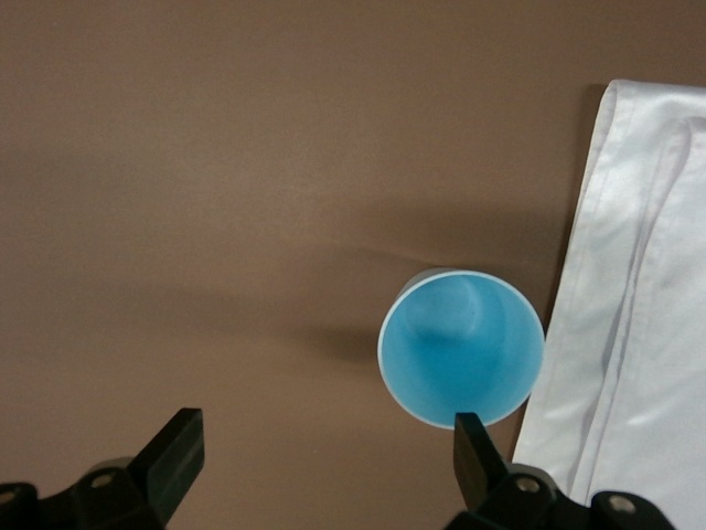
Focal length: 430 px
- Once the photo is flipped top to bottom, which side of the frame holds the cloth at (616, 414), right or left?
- right
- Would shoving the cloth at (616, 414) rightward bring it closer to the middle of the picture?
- no
